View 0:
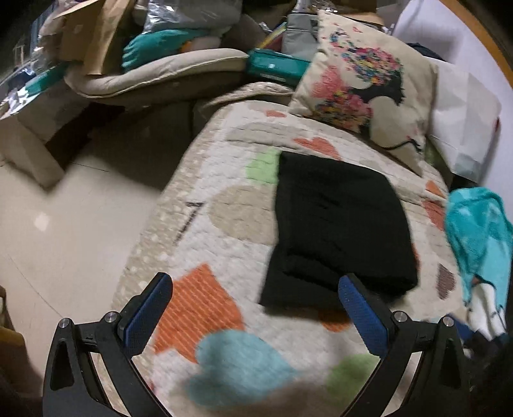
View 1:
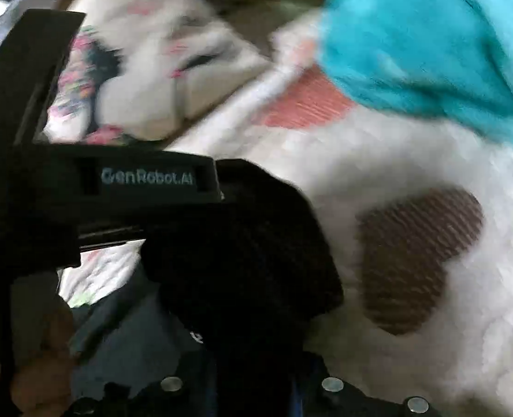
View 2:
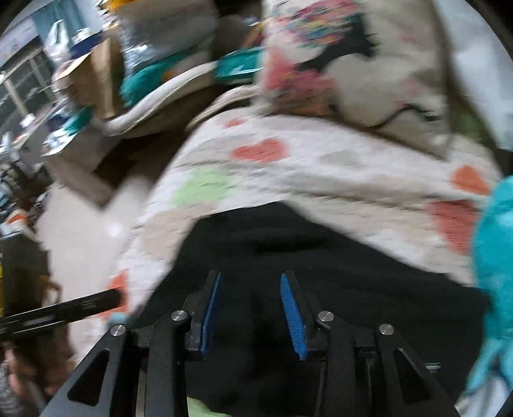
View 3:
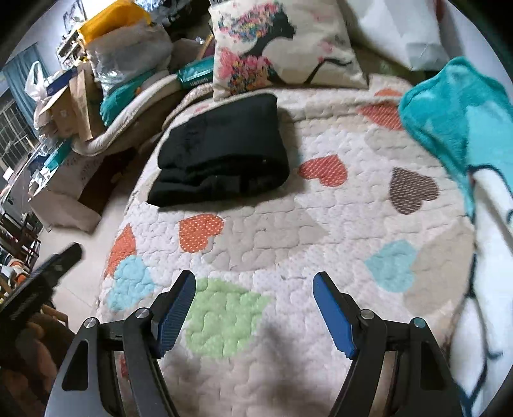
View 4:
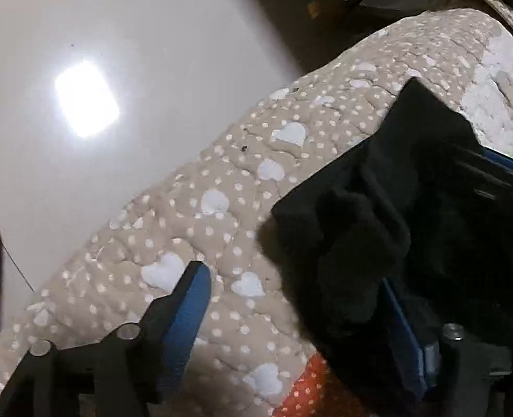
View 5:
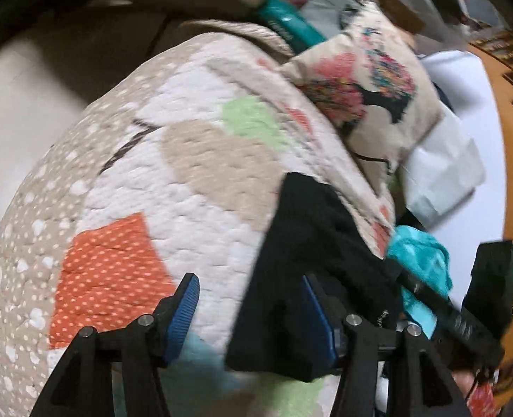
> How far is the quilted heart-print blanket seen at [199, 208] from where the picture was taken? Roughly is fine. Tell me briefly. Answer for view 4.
The depth is 13 cm.
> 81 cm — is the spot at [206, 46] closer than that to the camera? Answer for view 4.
Yes.
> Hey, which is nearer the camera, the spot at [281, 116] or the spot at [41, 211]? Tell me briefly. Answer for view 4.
The spot at [281, 116] is nearer.
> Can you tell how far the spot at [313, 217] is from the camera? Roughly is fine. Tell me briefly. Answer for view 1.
That's 15 cm.
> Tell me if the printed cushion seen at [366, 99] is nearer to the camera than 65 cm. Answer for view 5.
Yes.
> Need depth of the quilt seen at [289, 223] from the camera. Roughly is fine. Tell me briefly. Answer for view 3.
Its depth is about 21 cm.
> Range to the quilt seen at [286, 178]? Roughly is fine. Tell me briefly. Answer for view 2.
Roughly 28 cm from the viewpoint.
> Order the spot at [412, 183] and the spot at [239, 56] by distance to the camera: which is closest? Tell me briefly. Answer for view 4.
The spot at [412, 183] is nearer the lens.
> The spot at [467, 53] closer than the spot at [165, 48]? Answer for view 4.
Yes.
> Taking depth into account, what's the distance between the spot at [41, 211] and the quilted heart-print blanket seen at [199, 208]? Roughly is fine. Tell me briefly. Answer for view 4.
About 32 cm.
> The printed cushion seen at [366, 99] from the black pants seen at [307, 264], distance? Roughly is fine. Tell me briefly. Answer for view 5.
About 36 cm.
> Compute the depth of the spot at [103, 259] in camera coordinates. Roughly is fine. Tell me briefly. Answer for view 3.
The camera is 74 cm from the spot at [103, 259].
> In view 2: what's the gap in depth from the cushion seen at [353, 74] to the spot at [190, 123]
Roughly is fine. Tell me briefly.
Depth difference is 30 cm.
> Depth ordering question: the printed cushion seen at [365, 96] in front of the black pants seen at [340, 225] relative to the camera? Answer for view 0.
No.
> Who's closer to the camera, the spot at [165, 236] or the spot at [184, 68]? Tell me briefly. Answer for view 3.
I'd say the spot at [165, 236].
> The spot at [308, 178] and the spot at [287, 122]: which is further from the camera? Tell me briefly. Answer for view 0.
The farther one is the spot at [287, 122].
